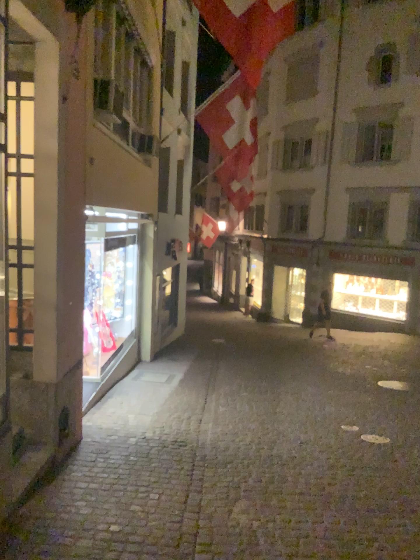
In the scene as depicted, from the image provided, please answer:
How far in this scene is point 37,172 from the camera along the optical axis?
378cm

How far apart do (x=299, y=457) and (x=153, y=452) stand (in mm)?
1370

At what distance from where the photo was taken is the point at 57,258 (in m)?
3.94

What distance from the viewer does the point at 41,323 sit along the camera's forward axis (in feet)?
12.7

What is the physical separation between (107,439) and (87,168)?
266cm

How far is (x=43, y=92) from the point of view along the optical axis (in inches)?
147

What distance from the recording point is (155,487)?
3.69 meters

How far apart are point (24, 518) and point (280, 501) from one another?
5.97ft

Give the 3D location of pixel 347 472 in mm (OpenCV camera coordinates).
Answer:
(1211, 1735, 4098)

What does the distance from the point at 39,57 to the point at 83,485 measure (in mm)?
3343

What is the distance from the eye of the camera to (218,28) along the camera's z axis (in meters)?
4.00

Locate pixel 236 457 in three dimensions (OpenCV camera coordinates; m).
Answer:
(0.25, 1.70, 4.36)

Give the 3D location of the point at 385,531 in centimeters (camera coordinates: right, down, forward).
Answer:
(119, 174, 317)

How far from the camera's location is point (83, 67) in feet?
13.5

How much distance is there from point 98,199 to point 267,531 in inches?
135

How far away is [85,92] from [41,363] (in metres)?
2.41

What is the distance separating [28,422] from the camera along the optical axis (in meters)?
3.67

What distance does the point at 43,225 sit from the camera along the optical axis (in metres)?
3.82
